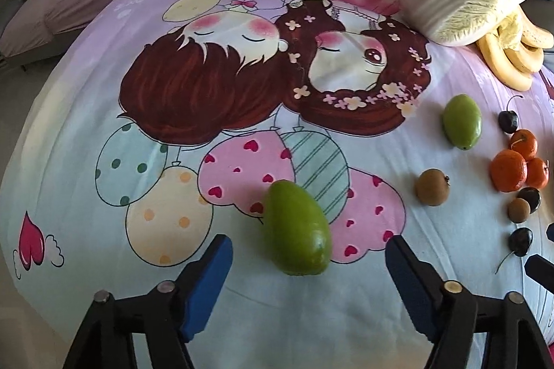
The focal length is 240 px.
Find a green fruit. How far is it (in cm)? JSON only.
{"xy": [296, 224], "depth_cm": 12.0}
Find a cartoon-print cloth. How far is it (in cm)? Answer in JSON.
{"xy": [232, 73], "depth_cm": 17.4}
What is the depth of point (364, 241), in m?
0.15
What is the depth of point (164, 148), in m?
0.14
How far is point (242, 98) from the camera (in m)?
0.17
